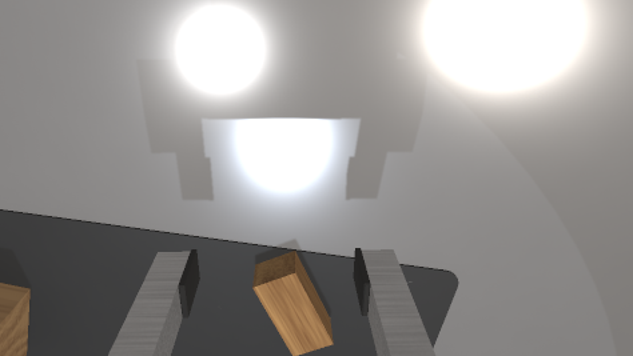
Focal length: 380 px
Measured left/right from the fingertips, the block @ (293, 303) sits 7 mm right.
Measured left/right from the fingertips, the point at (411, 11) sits 58 mm right.
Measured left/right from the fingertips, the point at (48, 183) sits 115 mm left.
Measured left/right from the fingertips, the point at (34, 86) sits 111 mm left.
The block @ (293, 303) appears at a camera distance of 197 mm.
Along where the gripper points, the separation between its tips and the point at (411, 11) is 38 mm.
